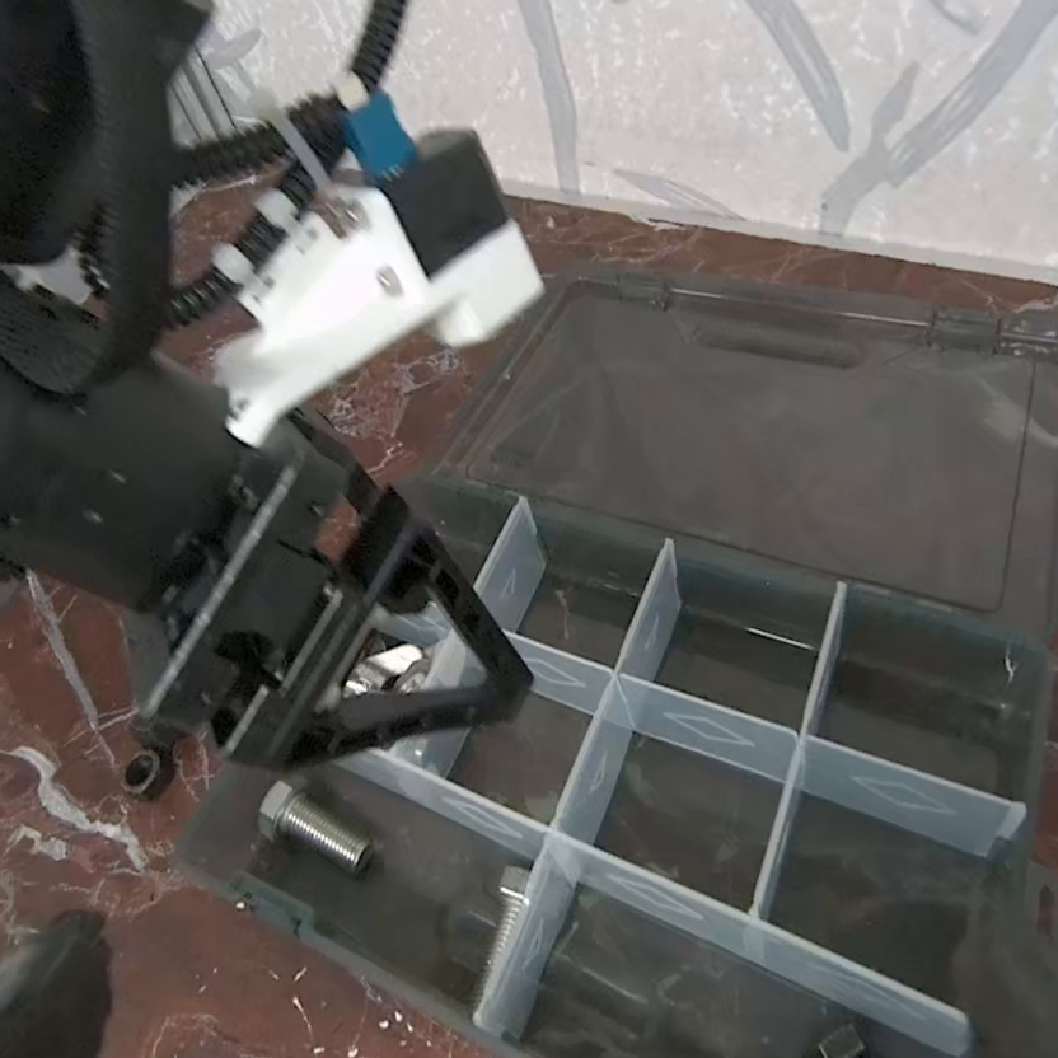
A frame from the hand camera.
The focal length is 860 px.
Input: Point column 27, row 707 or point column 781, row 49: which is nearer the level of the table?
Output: point column 27, row 707
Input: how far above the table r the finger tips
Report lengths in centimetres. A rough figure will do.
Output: 27 cm
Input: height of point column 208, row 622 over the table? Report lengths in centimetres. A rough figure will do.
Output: 22 cm
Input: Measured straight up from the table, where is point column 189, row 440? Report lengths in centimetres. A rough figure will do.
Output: 24 cm
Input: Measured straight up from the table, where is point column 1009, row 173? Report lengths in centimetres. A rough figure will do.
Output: 4 cm
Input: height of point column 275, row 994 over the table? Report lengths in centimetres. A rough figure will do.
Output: 0 cm
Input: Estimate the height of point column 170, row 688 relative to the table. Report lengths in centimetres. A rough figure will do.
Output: 22 cm
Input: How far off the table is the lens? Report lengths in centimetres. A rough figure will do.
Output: 37 cm
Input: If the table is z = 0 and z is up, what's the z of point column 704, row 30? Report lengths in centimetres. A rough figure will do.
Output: 10 cm
